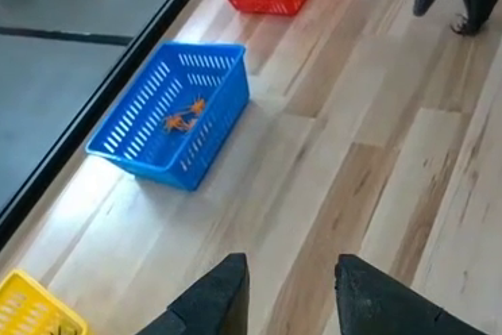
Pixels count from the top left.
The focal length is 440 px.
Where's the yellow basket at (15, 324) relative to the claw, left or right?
left

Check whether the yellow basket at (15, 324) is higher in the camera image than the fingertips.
no

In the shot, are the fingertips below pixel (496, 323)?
no

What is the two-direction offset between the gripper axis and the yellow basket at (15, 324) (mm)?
220 to the left; 174 down

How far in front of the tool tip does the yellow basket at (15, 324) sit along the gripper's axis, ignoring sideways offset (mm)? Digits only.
220

